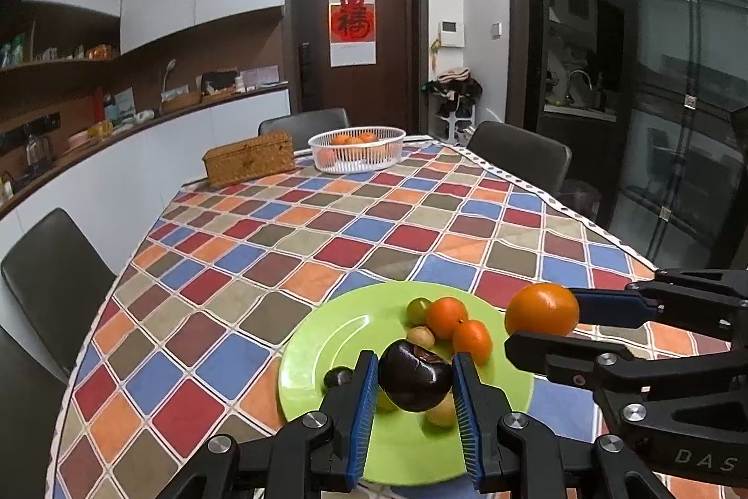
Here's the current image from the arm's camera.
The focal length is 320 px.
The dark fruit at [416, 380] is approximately 0.028 meters in width.
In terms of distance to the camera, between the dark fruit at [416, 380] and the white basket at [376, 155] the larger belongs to the white basket.
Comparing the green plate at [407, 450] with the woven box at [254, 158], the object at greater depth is the woven box.
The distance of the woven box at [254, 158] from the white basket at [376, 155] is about 0.331 meters.
